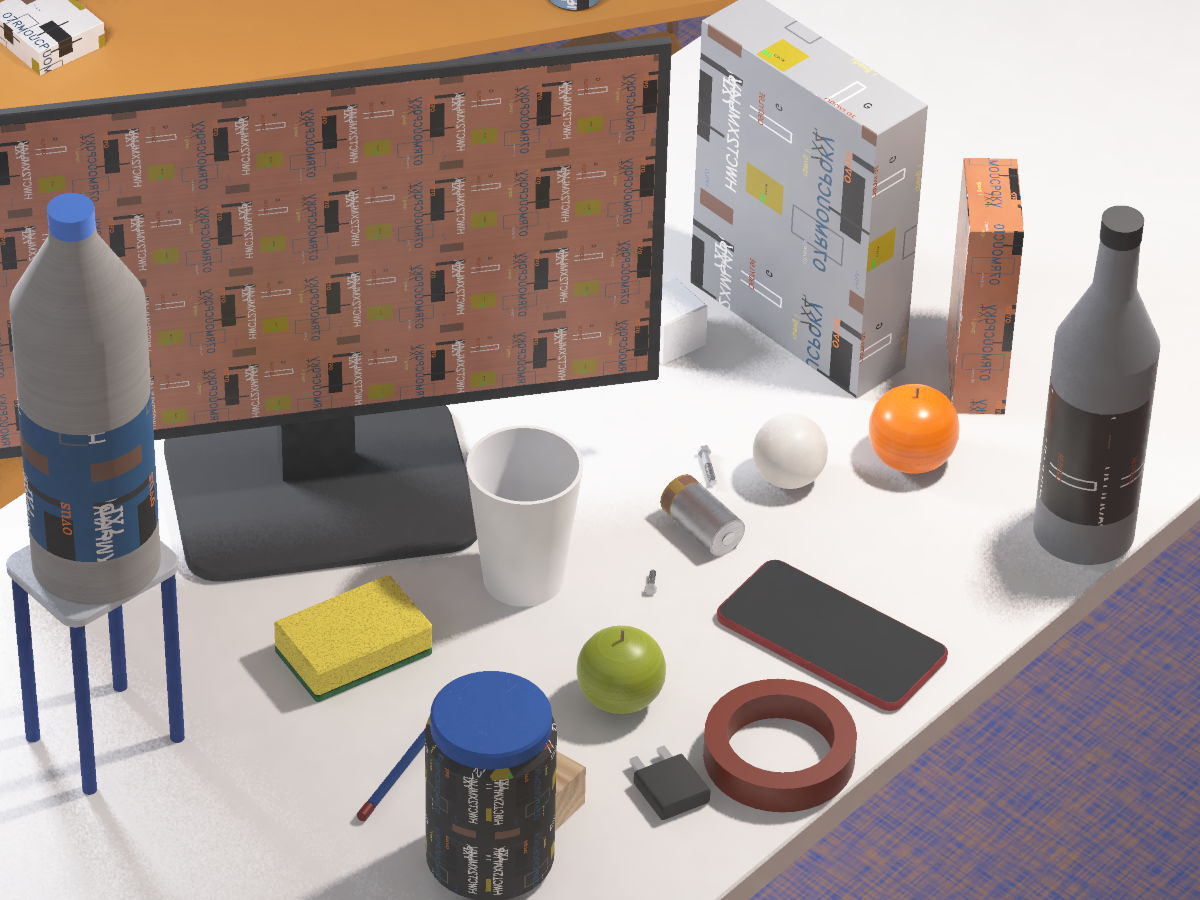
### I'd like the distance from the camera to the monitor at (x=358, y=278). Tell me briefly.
Looks like 11.0 ft.

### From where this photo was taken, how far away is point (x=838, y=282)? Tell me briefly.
Roughly 11.5 ft from the viewpoint.

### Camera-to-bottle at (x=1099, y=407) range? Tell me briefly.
Somewhere near 10.9 ft.

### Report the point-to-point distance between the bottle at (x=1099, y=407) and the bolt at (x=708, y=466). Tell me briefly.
Approximately 1.1 ft.

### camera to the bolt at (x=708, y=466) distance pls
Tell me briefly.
11.5 ft from the camera.

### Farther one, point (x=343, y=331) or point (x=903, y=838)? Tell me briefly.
That would be point (x=903, y=838).

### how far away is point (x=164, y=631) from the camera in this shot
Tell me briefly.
10.5 ft or so.

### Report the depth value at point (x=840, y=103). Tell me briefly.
I'd estimate 11.2 ft.

